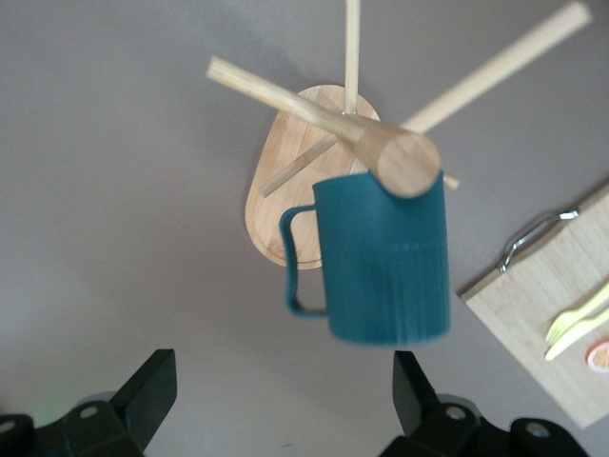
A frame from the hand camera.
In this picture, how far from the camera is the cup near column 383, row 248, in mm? 191 millimeters from the camera.
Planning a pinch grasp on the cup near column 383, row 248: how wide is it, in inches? I'd estimate 3.6 inches.
